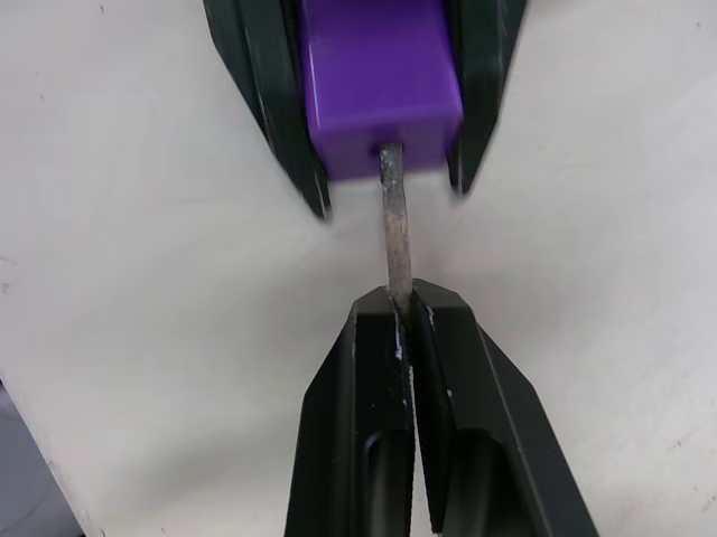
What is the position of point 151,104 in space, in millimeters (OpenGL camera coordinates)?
(-52, 41, -110)

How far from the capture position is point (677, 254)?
110 millimetres

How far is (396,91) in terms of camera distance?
0.08 metres

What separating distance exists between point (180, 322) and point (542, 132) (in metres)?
0.10

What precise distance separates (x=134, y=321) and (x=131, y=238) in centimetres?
2.0

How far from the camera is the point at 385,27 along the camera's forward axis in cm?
7.7

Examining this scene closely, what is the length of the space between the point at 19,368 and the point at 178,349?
38 mm

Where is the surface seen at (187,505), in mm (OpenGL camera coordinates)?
(-39, -55, -100)

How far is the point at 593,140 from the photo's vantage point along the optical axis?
11.2 centimetres

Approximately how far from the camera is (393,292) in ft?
0.30

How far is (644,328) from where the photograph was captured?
10.7 centimetres

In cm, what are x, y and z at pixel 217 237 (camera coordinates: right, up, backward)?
(-3.5, 0.7, -10.7)

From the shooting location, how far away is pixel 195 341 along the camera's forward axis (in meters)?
0.10

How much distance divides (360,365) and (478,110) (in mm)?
54

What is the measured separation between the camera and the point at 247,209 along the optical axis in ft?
0.35

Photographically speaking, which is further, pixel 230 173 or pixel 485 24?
pixel 230 173

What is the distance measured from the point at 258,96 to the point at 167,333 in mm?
60

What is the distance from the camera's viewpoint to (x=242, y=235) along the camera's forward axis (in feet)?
0.35

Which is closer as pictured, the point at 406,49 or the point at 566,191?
the point at 406,49

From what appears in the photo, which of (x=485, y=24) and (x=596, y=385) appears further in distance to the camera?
(x=596, y=385)
